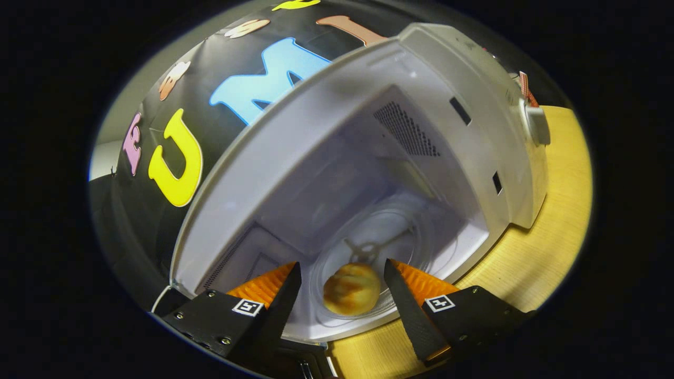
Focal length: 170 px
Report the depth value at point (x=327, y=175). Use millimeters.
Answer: 309 millimeters
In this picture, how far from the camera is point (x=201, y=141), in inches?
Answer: 13.8 inches
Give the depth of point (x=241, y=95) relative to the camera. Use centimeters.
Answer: 33.3 centimeters
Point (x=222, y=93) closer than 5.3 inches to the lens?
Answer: no
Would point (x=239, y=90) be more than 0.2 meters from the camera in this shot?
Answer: yes
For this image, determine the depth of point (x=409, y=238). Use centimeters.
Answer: 21.8 centimeters
